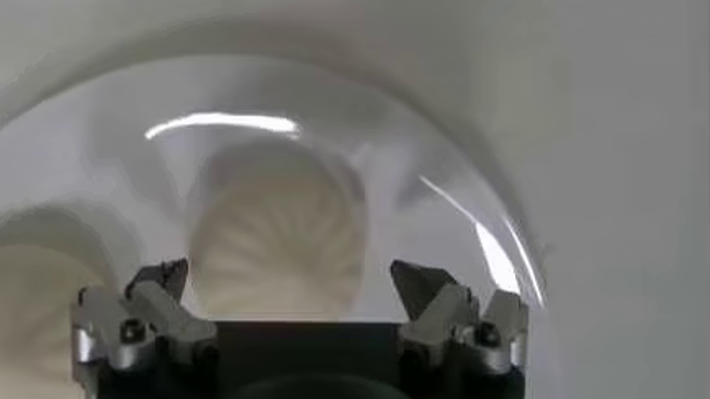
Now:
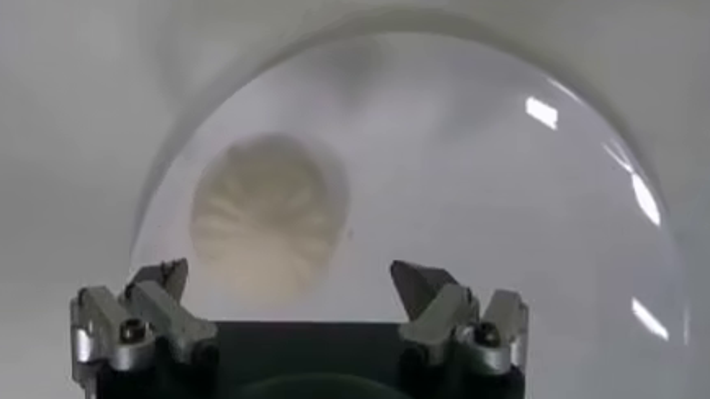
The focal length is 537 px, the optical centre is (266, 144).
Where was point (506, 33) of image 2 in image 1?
[321, 37]
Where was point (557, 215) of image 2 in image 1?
[403, 253]
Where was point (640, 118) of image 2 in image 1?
[490, 120]
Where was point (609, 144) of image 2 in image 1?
[452, 161]
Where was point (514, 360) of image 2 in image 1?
on the gripper
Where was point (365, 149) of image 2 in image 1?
[156, 209]
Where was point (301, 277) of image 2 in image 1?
out of view
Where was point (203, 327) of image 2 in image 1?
on the gripper
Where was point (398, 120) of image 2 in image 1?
[192, 167]
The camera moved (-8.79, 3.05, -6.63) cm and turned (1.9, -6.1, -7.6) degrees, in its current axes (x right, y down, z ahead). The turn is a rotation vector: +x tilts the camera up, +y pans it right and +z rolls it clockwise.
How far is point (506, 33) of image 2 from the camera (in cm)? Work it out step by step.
Match in image 1: (321, 37)
Lens distortion: small
With the camera's turn undone = (321, 37) rotated by (-1.9, 6.1, 7.6) degrees = (392, 66)
Shift in x = 392 - 506 = -114 px
Pixels from centre = 392 - 266 = 126 px
Depth = (focal length * move right - pixels from centre * move ahead) / shift = (537 * (-8.79) - 126 * (-6.63)) / (-114) = (-4720.23 - (-835.38)) / (-114) = -3884.85 / (-114) = 34.1 cm
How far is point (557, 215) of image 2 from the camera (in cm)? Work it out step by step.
Match in image 1: (403, 253)
Lens distortion: small
With the camera's turn undone = (403, 253) rotated by (-1.9, 6.1, 7.6) degrees = (449, 297)
Shift in x = 449 - 557 = -108 px
Pixels from centre = 449 - 266 = 183 px
Depth = (focal length * move right - pixels from centre * move ahead) / shift = (537 * (-8.79) - 183 * (-6.63)) / (-108) = (-4720.23 - (-1213.29)) / (-108) = -3506.94 / (-108) = 32.5 cm
